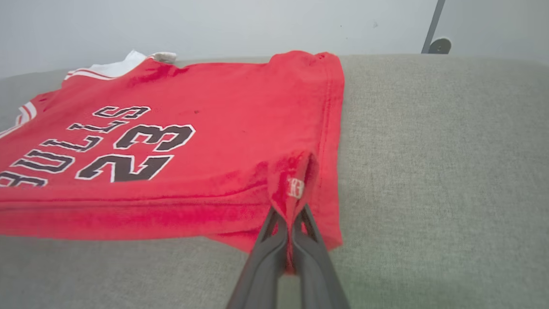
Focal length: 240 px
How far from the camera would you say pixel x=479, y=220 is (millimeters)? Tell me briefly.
In this image, the depth of pixel x=479, y=220 is roughly 168 mm.

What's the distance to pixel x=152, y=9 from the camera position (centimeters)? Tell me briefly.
In this image, the depth of pixel x=152, y=9 is roughly 50.6 cm.

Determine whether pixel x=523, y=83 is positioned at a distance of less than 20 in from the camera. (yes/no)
Yes.

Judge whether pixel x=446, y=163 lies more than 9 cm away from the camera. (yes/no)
Yes.

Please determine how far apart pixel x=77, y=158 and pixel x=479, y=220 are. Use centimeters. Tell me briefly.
The Euclidean distance from pixel x=77, y=158 to pixel x=479, y=220 measures 35.1 cm.

